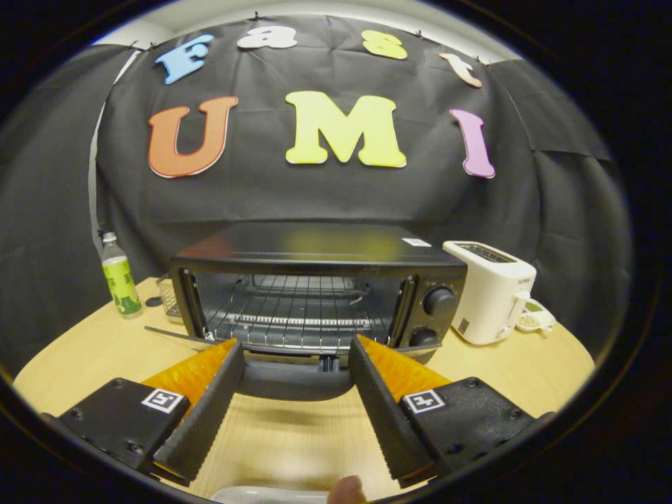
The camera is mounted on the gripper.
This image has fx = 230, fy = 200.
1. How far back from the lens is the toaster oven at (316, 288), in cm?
Estimated at 43.6 cm.
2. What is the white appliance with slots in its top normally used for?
It is normally used for toasting slices of bread.
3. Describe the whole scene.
A two-jawed gripper reaches over a light wooden table toward a black countertop appliance with its door open and a wire rack inside. Other items, including a bottle and a white appliance, stand on either side of it. Behind the table hangs a dark curtain with large colorful letters spelling "Fast UMI".
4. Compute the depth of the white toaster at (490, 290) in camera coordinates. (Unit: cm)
29.1 cm or so.
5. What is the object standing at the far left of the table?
It is a plastic drink bottle with a green label.
